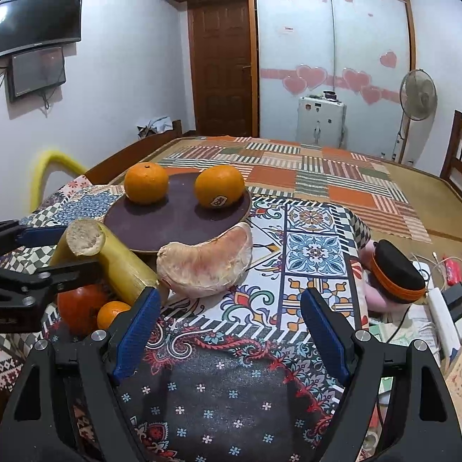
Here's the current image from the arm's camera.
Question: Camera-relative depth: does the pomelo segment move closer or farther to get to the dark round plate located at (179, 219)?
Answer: farther

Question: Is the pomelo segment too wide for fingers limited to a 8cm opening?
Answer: no

